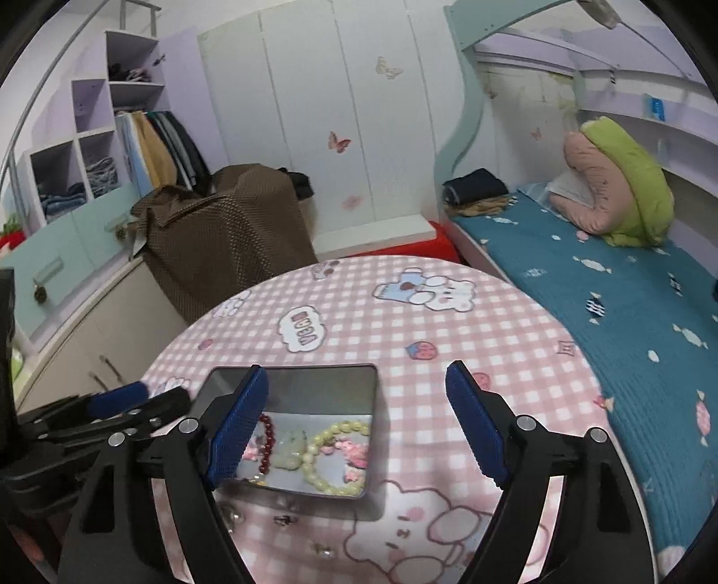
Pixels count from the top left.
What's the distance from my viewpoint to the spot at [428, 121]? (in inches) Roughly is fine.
Its depth is about 49 in.
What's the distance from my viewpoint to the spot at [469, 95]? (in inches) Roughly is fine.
Its depth is about 45 in.
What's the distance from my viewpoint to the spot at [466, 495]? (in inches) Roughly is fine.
Its depth is about 6 in.
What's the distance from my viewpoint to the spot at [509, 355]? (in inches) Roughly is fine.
Its depth is about 9 in.
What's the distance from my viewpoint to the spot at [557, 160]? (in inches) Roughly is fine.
Its depth is about 51 in.
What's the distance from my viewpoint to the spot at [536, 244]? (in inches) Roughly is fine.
Its depth is about 37 in.
